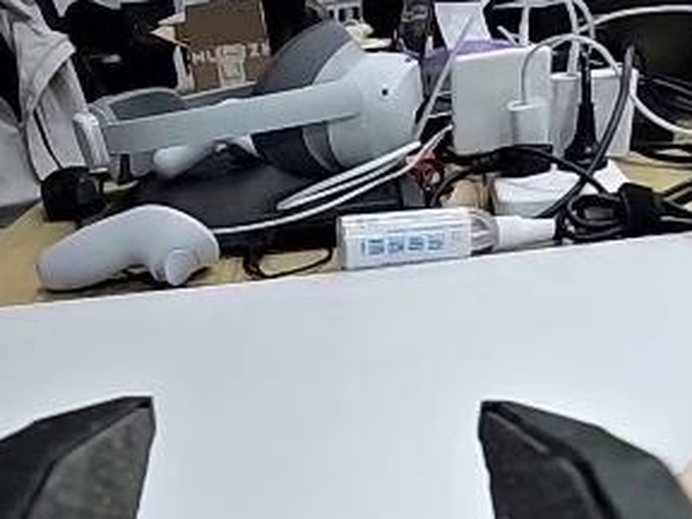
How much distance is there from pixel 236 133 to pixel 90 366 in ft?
0.818

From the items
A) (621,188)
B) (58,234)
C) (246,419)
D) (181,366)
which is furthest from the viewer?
(58,234)

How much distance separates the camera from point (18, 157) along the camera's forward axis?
1016mm

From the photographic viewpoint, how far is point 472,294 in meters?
0.432

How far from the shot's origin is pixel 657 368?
13.08 inches

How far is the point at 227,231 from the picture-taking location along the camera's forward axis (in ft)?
1.802

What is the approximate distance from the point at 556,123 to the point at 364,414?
353 mm

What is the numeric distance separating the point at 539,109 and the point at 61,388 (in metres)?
0.409

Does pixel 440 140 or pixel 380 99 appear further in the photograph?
pixel 440 140

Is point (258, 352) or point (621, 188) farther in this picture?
point (621, 188)

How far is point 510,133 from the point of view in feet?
2.061

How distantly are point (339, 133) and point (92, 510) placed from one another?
0.522 metres

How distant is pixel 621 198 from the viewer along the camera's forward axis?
1.629 ft

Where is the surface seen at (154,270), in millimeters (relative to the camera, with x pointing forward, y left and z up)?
(503, 132, -8)

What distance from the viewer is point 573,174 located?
22.34 inches

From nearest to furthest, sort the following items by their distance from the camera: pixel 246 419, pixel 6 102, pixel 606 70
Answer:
1. pixel 246 419
2. pixel 606 70
3. pixel 6 102

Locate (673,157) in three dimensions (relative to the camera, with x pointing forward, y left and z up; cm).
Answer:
(66.3, -28.0, 8.3)

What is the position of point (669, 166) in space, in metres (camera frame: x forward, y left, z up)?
(0.656, -0.274, 0.074)

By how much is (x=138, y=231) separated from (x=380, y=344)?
0.692 feet

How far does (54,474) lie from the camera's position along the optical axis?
6.8 cm

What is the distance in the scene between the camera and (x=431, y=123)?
27.88 inches

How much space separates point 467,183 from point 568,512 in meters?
0.590

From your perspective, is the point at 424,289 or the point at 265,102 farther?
the point at 265,102
